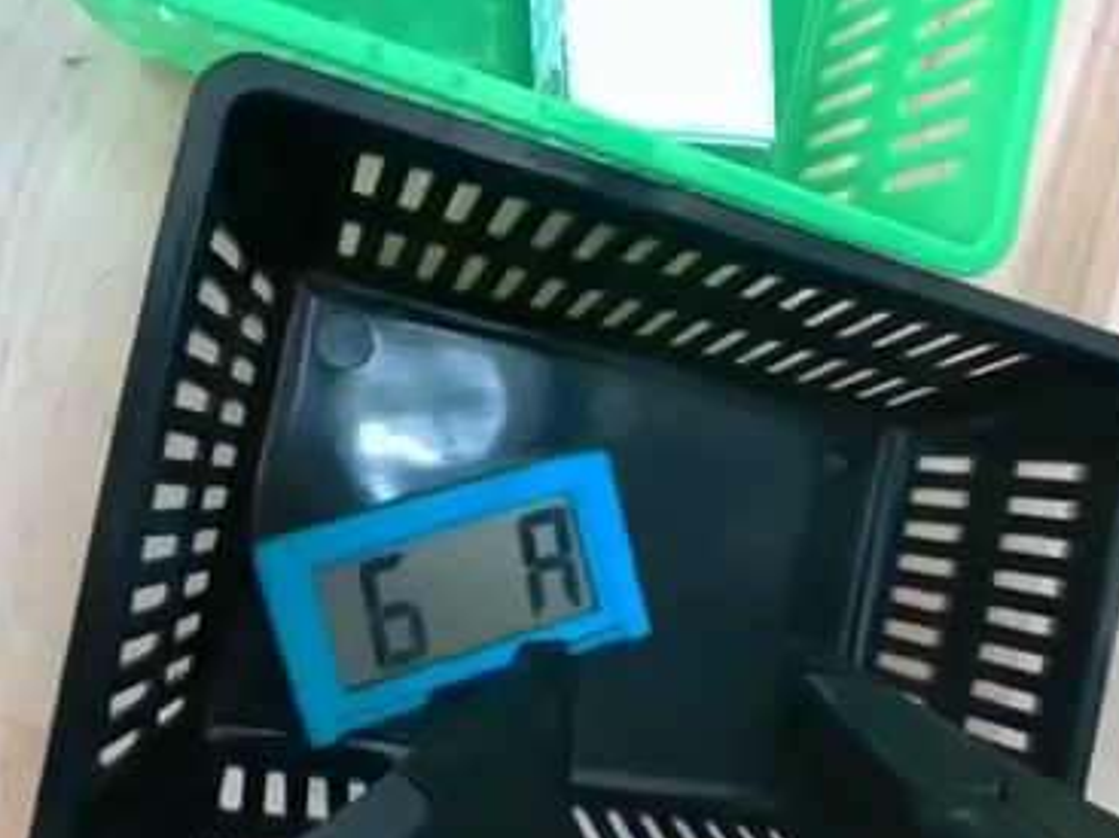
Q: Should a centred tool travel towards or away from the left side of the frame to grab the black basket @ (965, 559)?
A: away from
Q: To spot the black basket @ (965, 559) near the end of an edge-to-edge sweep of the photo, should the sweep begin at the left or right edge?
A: left
